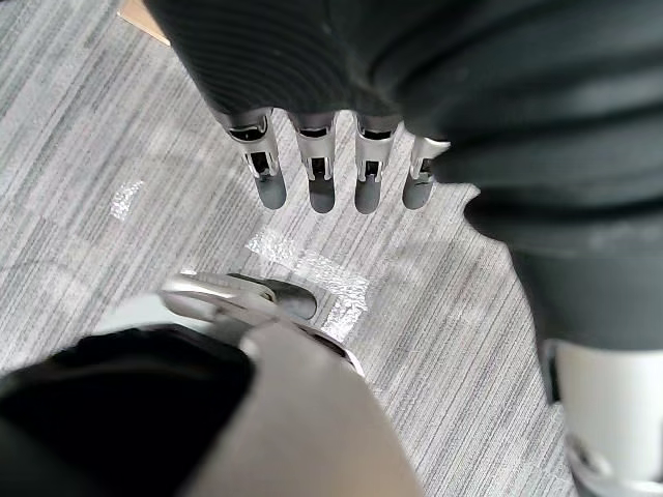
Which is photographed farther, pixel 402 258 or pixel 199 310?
pixel 402 258

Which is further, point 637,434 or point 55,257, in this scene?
point 55,257

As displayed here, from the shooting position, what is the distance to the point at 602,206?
45 millimetres

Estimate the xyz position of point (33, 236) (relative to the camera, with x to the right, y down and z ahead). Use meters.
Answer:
(-0.544, -0.039, 0.553)

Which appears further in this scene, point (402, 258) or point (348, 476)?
point (402, 258)

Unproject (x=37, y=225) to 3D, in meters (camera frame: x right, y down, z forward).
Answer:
(-0.537, -0.059, 0.553)

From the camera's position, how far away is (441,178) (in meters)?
0.062

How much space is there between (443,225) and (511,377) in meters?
0.341

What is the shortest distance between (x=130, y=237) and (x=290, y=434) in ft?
1.949

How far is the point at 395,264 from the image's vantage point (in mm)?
614

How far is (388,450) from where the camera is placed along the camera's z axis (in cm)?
14.3

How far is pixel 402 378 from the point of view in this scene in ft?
2.017

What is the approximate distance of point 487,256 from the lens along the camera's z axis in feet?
2.076

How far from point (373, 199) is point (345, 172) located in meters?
0.435

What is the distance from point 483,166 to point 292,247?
55.5cm

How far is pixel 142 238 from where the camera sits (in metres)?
0.569

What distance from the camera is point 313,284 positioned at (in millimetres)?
599

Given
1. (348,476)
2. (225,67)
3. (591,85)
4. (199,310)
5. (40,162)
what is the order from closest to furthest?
(591,85) → (225,67) → (348,476) → (199,310) → (40,162)

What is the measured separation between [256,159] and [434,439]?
0.669 meters

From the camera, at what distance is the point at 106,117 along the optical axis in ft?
1.835

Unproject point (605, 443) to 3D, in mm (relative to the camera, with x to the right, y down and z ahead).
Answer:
(52, 37, 61)

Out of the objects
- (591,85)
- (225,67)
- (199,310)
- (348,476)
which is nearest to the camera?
(591,85)

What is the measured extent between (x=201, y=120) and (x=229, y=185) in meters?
0.128
